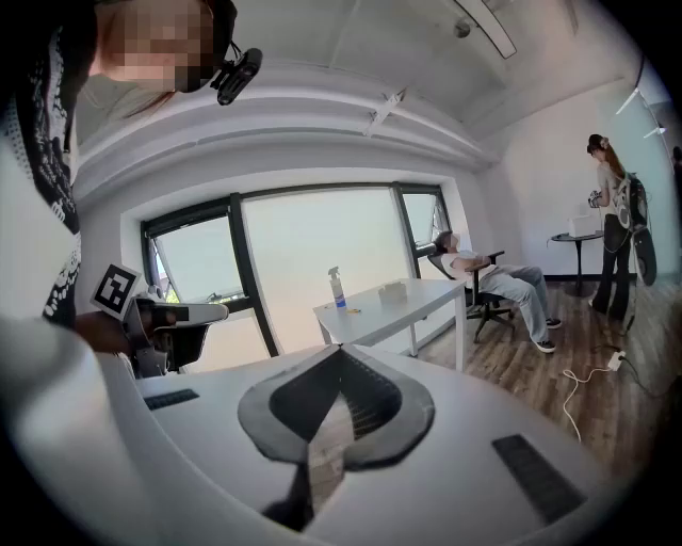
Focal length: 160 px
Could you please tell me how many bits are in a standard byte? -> Eight bits
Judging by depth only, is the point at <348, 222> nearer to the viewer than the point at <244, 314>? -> no
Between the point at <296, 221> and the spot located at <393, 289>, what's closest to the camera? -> spot located at <393, 289>
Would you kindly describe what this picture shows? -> A fisheye view past dark gripper jaws shows a bright room with white tables, a person reclining in an office chair, another standing by a small round dark table, and someone with a blurred face and head-mounted gear close to the camera.
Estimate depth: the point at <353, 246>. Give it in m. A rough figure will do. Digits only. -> 1.6
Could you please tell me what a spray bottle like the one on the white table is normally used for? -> Spraying liquid, often for cleaning
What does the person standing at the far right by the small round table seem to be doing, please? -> Handling something at the round table
